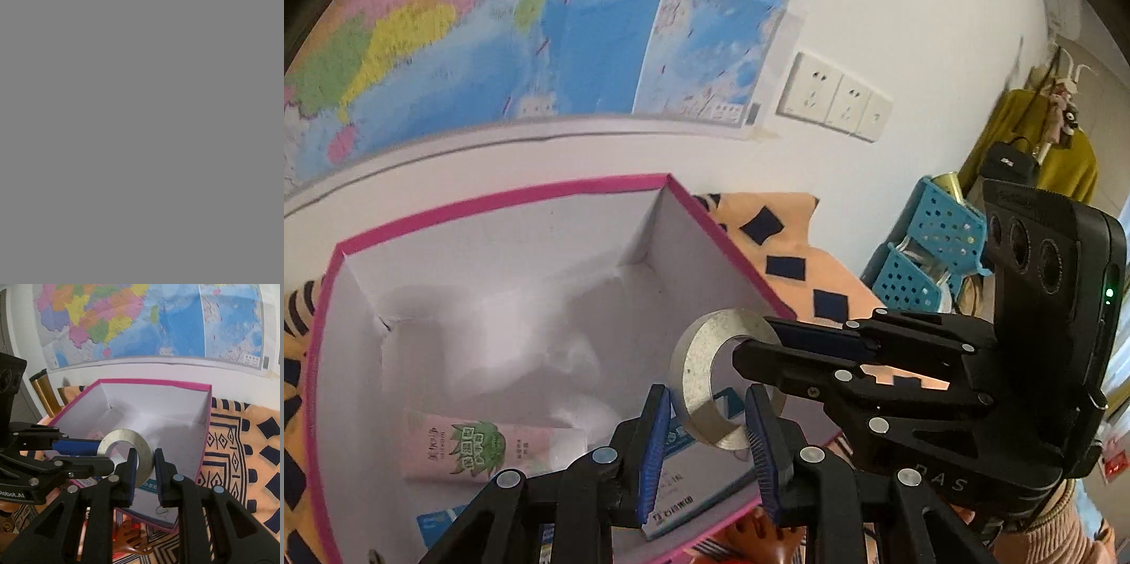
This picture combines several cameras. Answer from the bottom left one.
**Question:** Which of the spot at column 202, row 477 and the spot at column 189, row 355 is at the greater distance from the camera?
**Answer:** spot at column 189, row 355

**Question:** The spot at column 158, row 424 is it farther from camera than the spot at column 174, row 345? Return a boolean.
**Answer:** true

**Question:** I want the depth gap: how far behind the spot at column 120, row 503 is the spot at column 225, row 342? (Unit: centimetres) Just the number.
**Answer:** 12.1

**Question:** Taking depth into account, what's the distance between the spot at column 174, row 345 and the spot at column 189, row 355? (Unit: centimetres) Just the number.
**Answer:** 4.0

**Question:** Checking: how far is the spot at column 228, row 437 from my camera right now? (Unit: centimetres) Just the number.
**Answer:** 25.7

